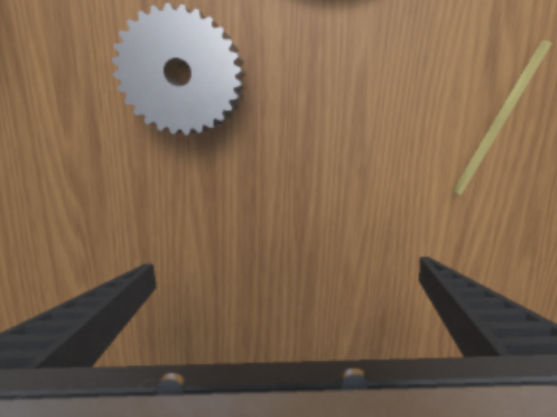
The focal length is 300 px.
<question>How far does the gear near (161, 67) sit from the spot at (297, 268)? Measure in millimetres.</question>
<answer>113</answer>
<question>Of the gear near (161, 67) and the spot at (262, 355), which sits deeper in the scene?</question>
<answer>spot at (262, 355)</answer>
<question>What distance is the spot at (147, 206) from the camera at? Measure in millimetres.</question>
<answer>158</answer>
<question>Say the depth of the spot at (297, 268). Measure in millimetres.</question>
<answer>165</answer>
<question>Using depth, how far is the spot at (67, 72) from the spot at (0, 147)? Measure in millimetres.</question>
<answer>47</answer>
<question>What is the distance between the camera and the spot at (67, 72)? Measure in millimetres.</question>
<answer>138</answer>
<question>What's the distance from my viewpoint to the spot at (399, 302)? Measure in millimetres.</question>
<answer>170</answer>
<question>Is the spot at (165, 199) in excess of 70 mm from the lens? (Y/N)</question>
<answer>Y</answer>
